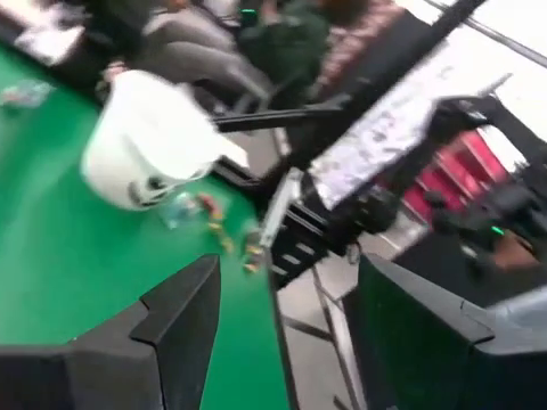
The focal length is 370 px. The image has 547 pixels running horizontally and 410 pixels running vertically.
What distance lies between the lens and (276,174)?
680 mm

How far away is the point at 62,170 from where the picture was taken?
41.3 centimetres

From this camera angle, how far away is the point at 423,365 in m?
0.07

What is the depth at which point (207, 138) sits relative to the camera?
0.48 metres

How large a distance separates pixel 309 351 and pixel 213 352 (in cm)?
179.4

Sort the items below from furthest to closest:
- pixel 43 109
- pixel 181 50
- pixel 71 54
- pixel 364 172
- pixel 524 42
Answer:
pixel 524 42
pixel 364 172
pixel 181 50
pixel 71 54
pixel 43 109

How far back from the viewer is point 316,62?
6.734ft

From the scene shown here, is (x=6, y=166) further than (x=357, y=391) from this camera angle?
No

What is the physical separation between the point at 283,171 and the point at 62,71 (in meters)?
0.38

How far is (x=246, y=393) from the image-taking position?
40.5 cm

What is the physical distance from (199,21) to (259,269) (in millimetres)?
1424

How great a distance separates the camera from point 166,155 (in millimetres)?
394

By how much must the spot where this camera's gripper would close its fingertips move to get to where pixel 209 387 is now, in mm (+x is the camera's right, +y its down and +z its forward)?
(-72, 168, 263)

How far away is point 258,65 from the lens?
1.88 m

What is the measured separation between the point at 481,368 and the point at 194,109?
0.49 meters

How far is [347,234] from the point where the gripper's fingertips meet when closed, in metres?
0.74

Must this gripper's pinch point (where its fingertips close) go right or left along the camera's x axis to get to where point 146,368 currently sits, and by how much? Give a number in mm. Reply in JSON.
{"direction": "left", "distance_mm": 25}

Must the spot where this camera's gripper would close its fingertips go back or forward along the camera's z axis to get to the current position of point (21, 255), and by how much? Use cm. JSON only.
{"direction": "forward", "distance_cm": 20.7}

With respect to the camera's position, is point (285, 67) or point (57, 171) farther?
point (285, 67)

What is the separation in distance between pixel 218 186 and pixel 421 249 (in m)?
1.86

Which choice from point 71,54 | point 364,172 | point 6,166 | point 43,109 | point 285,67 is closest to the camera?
point 6,166

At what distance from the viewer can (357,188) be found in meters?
2.77

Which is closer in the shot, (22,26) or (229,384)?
(229,384)

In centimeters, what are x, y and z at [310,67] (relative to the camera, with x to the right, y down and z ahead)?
(20.3, -76.0, 205.4)

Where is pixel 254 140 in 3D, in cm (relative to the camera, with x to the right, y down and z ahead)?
(-17.7, -59.4, 342.1)

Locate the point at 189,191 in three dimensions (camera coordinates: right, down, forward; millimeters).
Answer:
(-132, -20, 576)

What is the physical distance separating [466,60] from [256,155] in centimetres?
171.7
